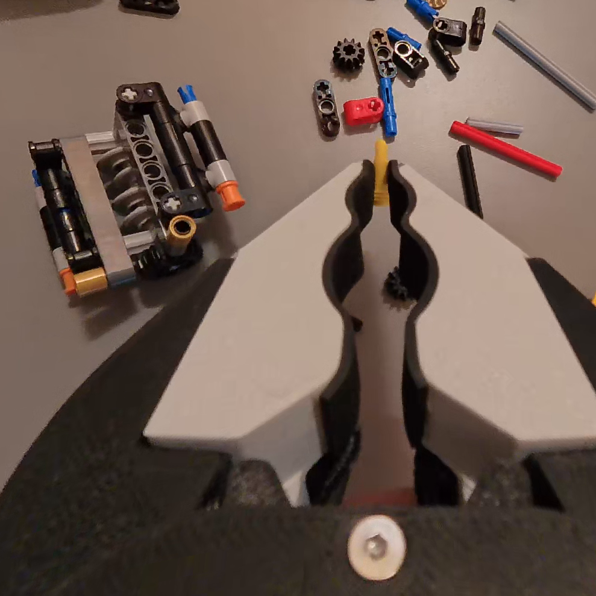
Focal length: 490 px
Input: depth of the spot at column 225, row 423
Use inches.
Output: 2.8
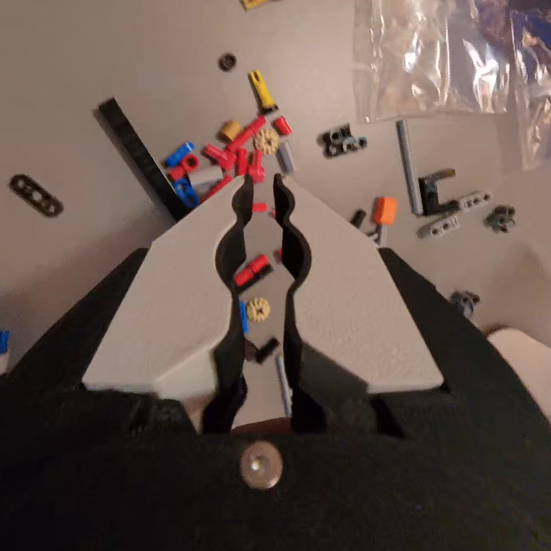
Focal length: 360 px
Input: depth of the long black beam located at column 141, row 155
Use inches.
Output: 6.1
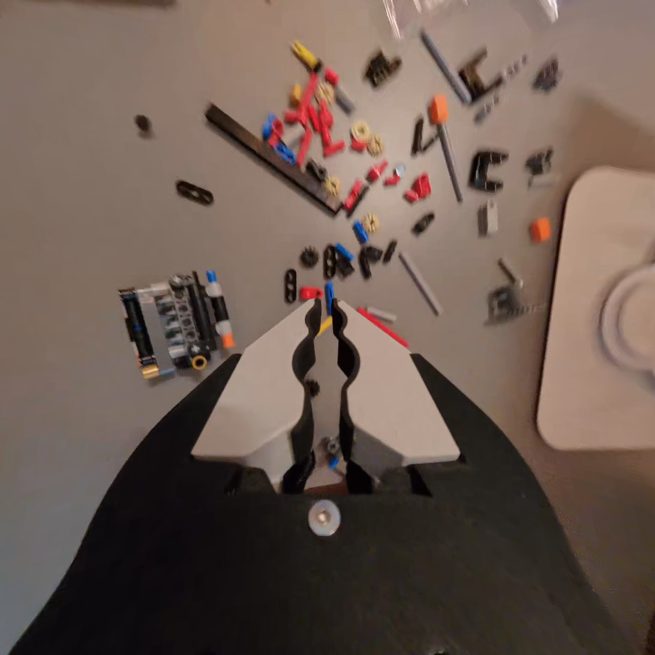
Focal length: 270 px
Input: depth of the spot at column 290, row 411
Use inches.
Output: 2.9
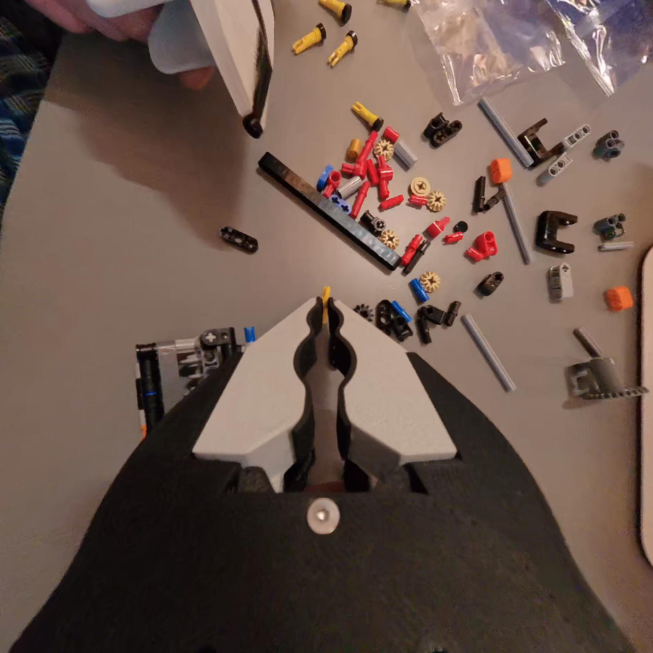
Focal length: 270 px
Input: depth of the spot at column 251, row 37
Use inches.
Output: 3.7
